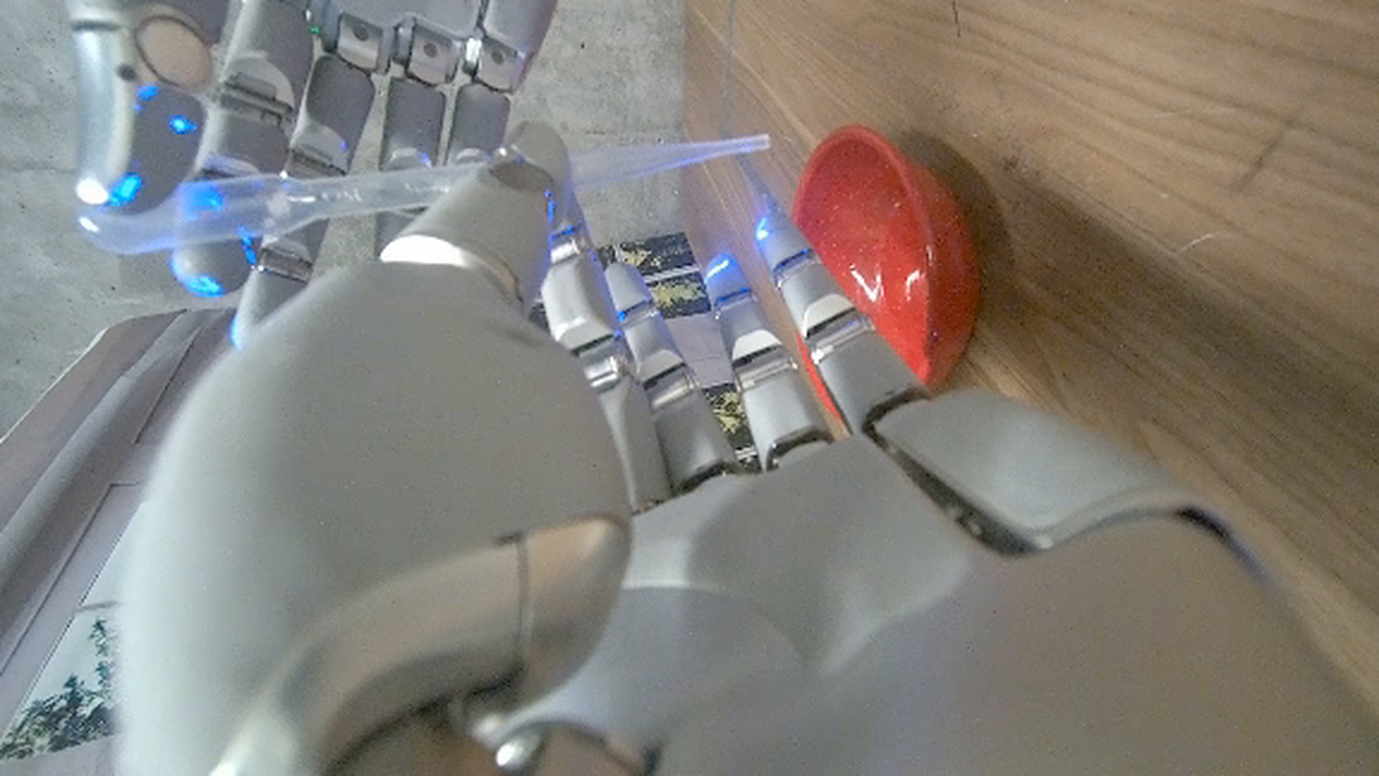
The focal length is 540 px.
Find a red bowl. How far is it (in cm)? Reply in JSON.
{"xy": [879, 216], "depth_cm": 34.1}
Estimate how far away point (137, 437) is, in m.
0.647
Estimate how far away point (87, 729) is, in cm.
43.2
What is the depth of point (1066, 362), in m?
0.235
